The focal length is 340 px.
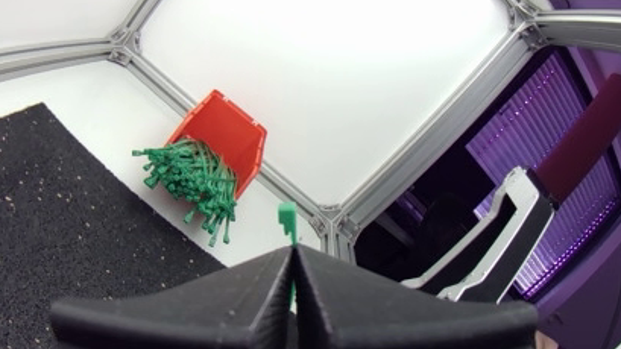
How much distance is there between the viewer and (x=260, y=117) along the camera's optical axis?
0.803 metres

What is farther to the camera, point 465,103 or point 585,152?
point 585,152

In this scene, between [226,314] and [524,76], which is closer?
[226,314]

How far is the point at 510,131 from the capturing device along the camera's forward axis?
8.203 feet

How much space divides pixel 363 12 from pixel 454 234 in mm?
1042

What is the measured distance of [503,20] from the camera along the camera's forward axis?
0.703m

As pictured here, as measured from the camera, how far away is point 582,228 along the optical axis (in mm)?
2810

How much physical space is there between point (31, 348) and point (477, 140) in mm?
2863

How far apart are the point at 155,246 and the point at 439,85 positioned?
2.298 ft

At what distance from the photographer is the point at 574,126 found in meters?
1.988

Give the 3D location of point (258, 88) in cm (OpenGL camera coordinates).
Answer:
(-11.9, 19.9, -77.7)

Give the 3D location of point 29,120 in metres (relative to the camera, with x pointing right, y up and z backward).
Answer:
(-0.385, 0.071, -0.353)

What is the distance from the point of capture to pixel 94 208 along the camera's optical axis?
1.198 feet

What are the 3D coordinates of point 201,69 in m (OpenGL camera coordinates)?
(-0.257, 0.249, -0.757)

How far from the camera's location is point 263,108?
79.4 centimetres

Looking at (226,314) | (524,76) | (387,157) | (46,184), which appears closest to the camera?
(226,314)

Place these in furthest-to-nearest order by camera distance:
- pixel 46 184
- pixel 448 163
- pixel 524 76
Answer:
pixel 524 76 > pixel 448 163 > pixel 46 184

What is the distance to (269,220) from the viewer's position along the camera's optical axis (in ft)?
2.347

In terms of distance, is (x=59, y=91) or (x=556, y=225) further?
(x=556, y=225)

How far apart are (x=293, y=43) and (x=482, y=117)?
2.174 m

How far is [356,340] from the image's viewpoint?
38mm

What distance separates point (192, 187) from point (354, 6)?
0.543 meters

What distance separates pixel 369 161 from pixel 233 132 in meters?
0.347
